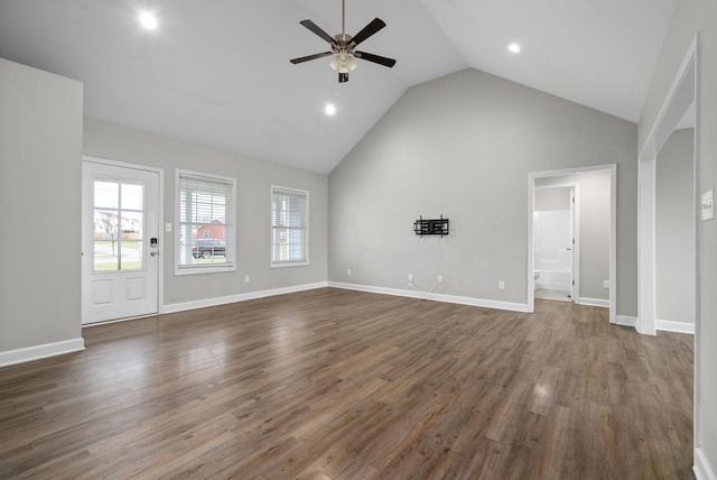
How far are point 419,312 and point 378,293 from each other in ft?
5.98

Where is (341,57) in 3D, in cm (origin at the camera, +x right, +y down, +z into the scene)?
(-17, -181, 322)

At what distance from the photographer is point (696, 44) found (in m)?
1.62

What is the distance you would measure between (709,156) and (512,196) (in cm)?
380

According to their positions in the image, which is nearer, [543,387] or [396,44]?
[543,387]

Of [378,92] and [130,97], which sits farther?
[378,92]

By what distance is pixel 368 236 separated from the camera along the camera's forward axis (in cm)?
695

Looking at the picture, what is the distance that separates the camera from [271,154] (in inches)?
246

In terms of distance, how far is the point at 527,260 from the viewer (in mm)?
4980

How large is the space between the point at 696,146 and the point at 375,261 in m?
5.45

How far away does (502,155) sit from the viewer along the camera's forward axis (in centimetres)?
525

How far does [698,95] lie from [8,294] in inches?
202

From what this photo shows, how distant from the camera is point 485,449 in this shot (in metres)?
1.75

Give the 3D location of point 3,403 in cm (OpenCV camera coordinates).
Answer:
(-245, 113, 224)

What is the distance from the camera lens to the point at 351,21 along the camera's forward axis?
4.38 m

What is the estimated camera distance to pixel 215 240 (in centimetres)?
564

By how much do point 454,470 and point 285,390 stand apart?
4.33 ft

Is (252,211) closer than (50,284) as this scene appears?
No

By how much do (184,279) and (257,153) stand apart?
8.47 ft

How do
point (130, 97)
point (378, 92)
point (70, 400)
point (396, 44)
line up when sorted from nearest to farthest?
point (70, 400), point (130, 97), point (396, 44), point (378, 92)

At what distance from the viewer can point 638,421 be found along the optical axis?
2.02 m

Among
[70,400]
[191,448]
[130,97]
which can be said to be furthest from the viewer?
[130,97]

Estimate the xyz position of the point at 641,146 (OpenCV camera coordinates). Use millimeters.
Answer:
(3340, -1104, 3818)
